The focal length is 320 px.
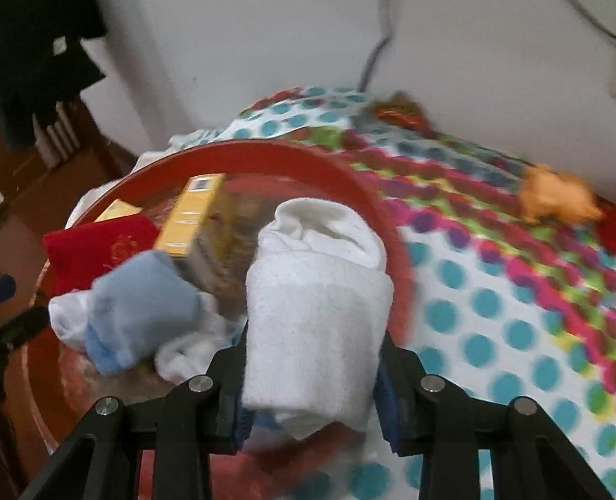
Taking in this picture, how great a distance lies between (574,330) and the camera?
170 mm

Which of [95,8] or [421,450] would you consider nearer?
[421,450]

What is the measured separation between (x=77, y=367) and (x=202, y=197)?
183 mm

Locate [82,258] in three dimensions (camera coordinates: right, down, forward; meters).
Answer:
(-0.178, 0.008, 0.209)

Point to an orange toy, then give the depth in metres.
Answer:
(559, 197), 0.205 metres

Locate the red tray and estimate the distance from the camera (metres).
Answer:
(387, 221), 0.212 metres

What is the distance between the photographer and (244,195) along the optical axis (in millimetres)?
310

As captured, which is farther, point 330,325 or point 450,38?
point 450,38

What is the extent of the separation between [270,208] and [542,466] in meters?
0.276

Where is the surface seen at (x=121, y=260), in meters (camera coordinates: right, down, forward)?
(-0.149, 0.009, 0.227)

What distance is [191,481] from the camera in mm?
48

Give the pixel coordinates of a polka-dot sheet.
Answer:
(549, 304)

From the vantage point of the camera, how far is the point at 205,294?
22.5 centimetres

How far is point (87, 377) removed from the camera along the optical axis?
203 millimetres

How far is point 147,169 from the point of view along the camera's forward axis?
1.016ft

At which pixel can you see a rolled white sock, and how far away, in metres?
[314,320], 0.084 metres

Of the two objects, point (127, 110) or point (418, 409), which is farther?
point (127, 110)

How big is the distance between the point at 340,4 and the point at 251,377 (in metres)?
0.400

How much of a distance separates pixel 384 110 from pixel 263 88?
10.09 inches

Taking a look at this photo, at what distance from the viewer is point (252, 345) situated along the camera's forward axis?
8.3cm

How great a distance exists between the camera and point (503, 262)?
0.218 metres
